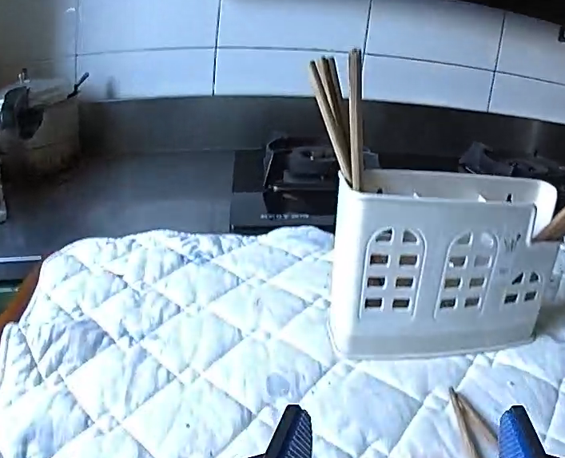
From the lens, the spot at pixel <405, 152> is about 1122 millimetres away.
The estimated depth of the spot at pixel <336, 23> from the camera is 1029 millimetres.
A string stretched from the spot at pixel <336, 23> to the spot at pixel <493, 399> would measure 909 millimetres.
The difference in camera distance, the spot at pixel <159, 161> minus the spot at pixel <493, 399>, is 667 millimetres.
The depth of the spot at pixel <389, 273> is 364 millimetres.
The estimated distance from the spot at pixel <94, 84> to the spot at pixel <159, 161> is 264 millimetres.
